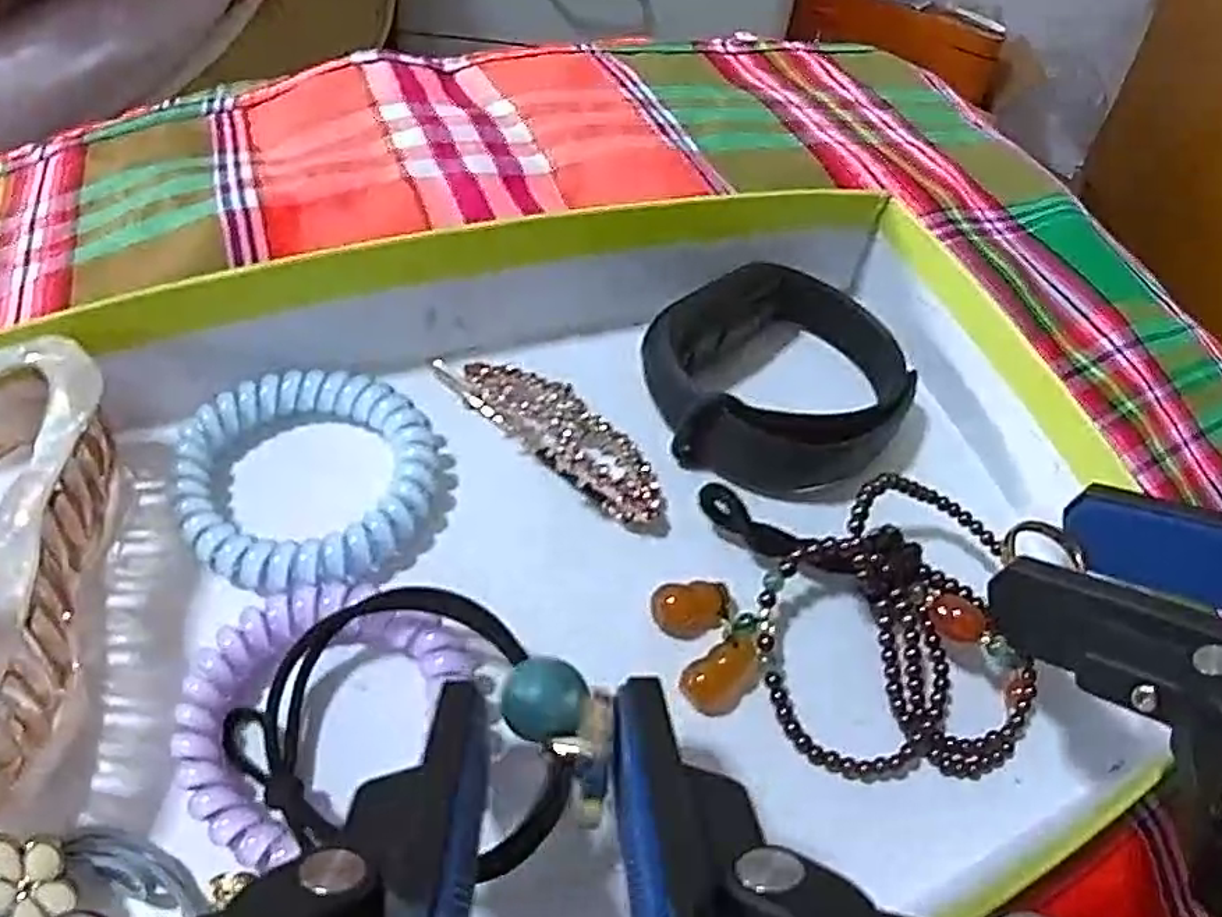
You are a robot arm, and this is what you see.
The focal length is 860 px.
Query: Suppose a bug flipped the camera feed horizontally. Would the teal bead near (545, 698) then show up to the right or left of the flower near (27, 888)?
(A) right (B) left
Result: (B) left
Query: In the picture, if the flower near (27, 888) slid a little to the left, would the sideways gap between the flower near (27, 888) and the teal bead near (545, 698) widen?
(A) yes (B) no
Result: (A) yes
